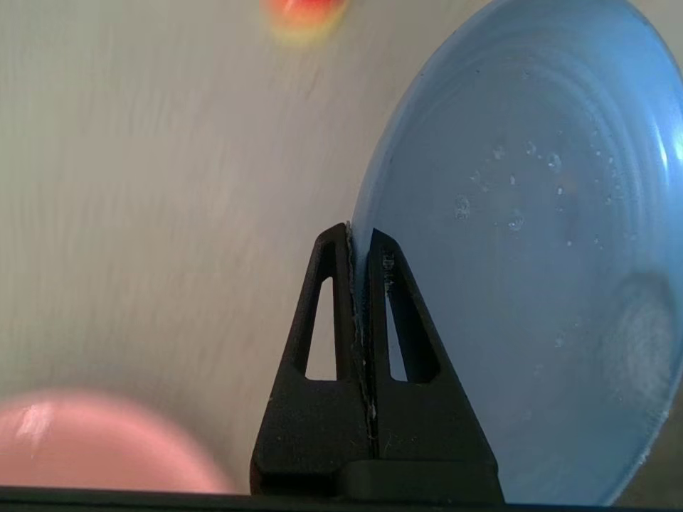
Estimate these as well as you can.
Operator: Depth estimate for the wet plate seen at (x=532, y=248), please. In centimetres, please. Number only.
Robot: 19.7
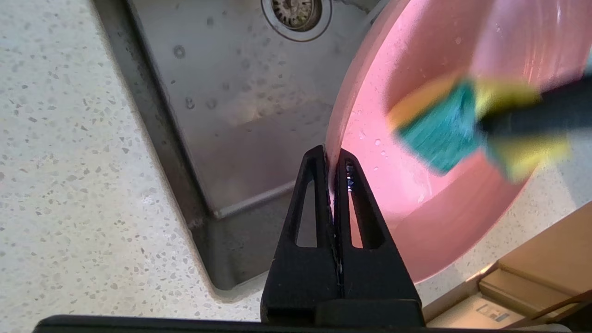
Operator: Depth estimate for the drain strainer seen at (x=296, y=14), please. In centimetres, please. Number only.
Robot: 47.4
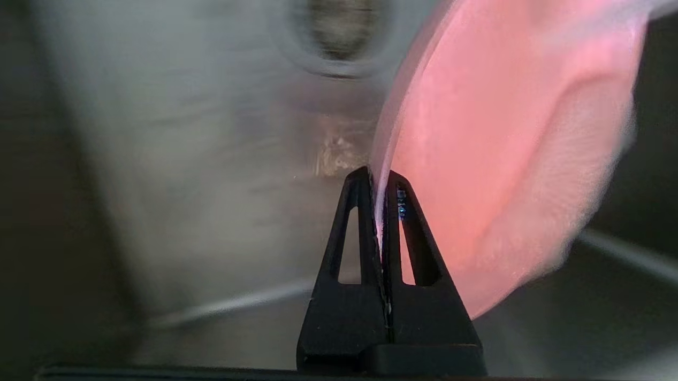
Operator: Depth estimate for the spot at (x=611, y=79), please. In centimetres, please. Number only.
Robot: 19.7
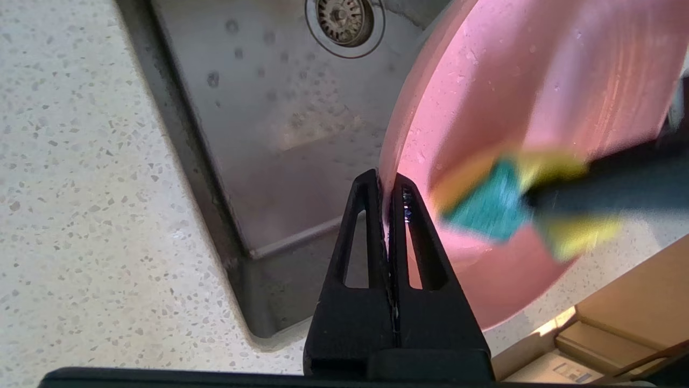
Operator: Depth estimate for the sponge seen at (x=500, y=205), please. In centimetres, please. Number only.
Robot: 16.9
